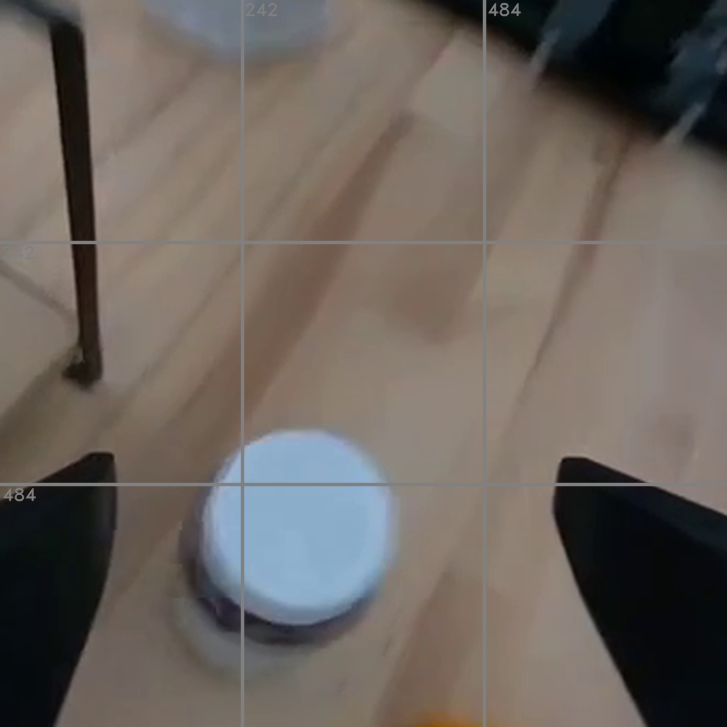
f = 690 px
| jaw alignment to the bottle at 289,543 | left by 1.0 cm, down by 4.7 cm |
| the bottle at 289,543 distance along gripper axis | 5.7 cm |
